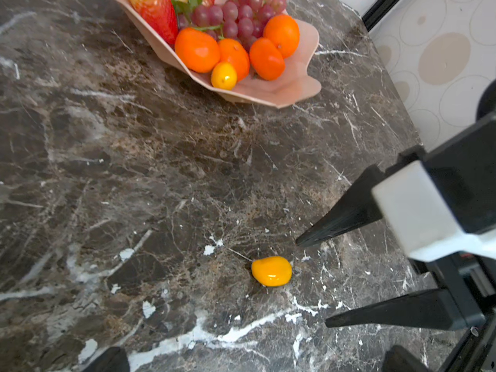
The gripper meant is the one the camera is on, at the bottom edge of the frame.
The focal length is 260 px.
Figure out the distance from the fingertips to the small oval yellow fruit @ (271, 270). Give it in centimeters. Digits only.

13.5

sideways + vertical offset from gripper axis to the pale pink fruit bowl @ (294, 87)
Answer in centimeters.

right by 5.0; up by 7.3

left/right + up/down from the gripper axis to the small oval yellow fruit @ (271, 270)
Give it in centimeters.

right by 1.7; down by 5.7

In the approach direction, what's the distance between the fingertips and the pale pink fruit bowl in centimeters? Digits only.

26.4

